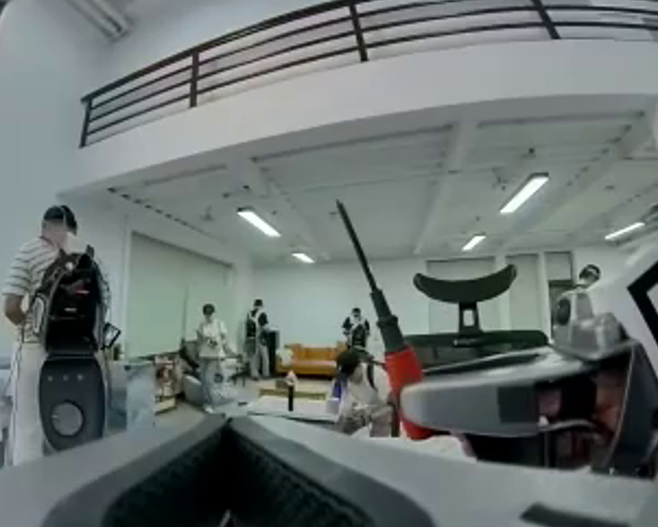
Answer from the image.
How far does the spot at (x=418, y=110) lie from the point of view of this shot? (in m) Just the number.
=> 2.14
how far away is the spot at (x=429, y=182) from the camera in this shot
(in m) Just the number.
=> 3.78
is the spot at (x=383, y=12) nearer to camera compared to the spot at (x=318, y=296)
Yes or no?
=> Yes.
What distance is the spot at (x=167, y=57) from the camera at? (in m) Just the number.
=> 2.76
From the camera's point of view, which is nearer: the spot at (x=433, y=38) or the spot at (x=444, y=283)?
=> spot at (x=444, y=283)
